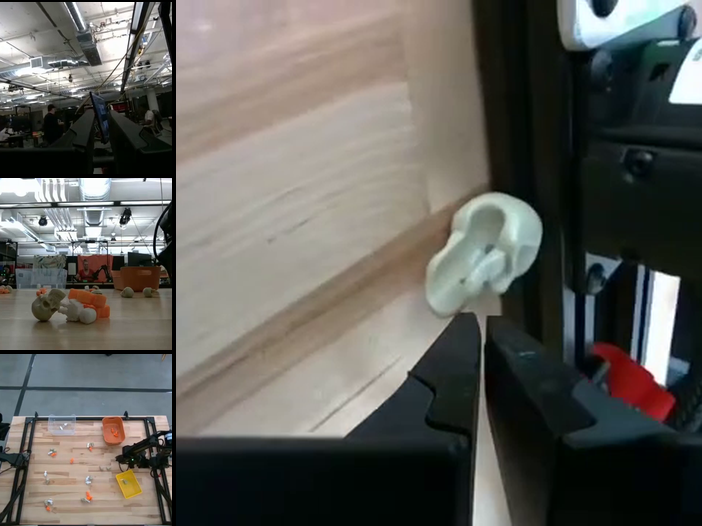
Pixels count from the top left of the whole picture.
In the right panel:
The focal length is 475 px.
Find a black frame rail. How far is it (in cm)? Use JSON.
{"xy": [529, 174], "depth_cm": 11.2}
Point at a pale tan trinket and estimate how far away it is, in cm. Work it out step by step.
Location: (483, 256)
Edge pixels: (429, 303), (527, 205)
Apparent span = √((527 − 429)² + (303 − 205)²) = 139 px
Physical span ≈ 3.1 cm
Distance = focal length × physical span ÷ apparent span = 475 × 3.1 ÷ 139 = 10.6 cm
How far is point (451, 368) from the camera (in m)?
0.08
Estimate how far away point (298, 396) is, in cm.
8.6
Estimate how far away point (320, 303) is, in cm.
8.5
